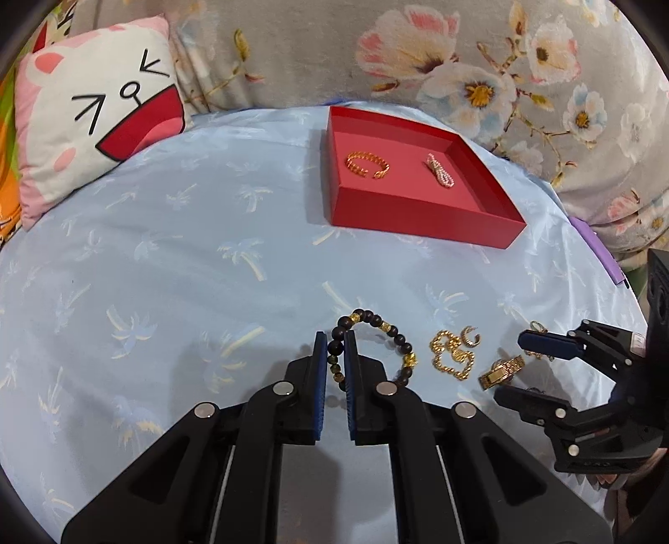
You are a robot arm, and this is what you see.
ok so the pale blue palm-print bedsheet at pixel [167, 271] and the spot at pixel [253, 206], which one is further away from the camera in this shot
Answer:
spot at pixel [253, 206]
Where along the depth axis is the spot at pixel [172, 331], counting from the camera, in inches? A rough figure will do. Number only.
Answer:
6
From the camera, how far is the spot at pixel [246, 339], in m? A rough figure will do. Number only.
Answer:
0.15
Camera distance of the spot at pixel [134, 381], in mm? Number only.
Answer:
114
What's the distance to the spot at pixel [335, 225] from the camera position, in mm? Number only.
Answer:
249
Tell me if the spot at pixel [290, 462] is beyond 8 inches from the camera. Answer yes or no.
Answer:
no
